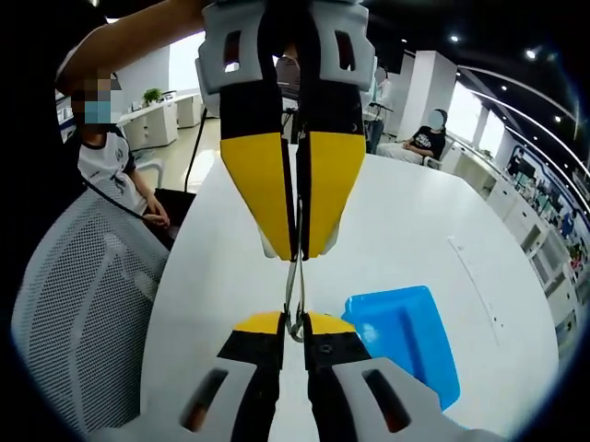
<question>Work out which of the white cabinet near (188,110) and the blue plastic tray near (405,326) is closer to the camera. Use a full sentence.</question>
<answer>Of the white cabinet near (188,110) and the blue plastic tray near (405,326), the lower depth value goes to the blue plastic tray.</answer>
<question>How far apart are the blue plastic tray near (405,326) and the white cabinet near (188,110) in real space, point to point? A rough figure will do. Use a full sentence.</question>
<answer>The blue plastic tray near (405,326) and the white cabinet near (188,110) are 426 cm apart.</answer>
